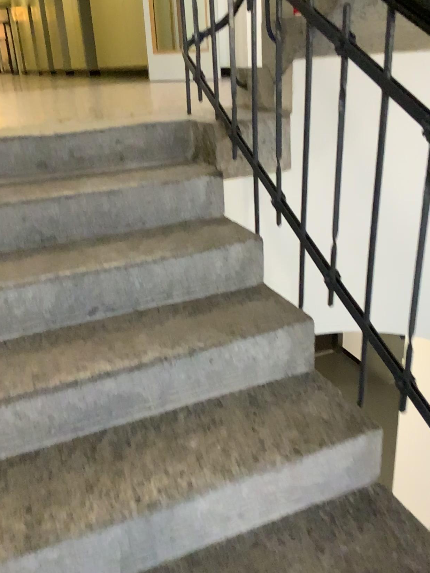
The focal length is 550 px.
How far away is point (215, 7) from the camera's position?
1907mm

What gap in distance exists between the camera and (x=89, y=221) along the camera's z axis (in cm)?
176

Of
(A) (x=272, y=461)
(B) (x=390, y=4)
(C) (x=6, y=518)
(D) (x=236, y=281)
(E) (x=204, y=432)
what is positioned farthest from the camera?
(D) (x=236, y=281)

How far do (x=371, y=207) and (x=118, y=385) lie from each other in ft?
2.36

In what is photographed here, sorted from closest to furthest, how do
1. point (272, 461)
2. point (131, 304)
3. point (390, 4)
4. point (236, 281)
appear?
point (390, 4), point (272, 461), point (131, 304), point (236, 281)

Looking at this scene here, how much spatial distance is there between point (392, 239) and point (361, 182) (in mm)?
359

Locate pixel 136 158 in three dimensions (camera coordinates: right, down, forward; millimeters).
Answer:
(-288, -471, 2043)

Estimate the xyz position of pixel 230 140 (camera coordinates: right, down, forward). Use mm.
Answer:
(53, -486, 1837)

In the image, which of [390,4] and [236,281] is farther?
[236,281]

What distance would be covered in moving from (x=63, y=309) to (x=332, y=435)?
0.77m

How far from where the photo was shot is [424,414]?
116 centimetres

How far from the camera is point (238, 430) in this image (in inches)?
52.4

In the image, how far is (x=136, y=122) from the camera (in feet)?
6.92

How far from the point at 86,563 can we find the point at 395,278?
6.20 feet

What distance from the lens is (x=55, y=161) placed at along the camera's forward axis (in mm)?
1947

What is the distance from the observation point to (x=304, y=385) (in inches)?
58.9

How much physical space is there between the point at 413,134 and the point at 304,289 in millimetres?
780

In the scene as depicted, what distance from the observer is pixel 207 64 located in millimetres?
1982

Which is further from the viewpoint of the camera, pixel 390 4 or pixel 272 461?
pixel 272 461

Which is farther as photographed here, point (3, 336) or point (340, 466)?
point (3, 336)

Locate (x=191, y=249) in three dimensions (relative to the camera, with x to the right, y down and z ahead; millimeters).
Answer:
(-70, -109, 1657)

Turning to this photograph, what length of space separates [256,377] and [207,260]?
1.27 feet

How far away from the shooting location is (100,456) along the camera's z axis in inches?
49.7
